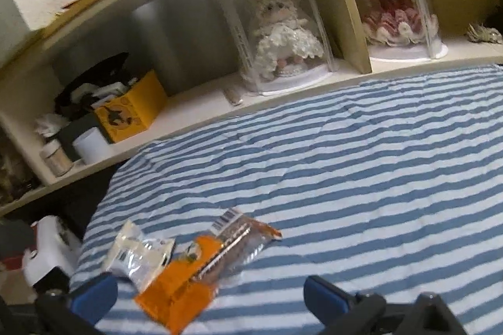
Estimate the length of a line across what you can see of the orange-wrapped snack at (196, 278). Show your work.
Real span ≈ 13.7 cm
Opposite edges: (155, 319), (255, 220)
Apparent span = √((255 − 155)² + (319 − 220)²) = 141 px
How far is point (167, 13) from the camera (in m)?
0.603
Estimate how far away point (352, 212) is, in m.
0.267
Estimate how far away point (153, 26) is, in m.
0.631
